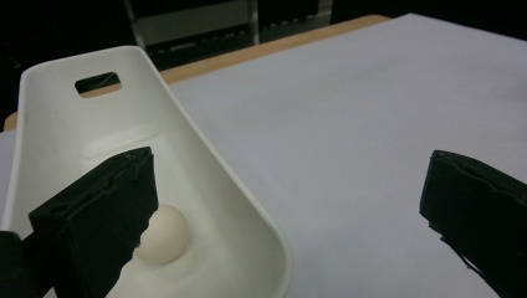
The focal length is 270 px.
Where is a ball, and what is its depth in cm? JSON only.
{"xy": [163, 235], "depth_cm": 18.7}
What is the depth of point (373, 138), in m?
0.296
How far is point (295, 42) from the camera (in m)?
0.560
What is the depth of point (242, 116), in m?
0.334
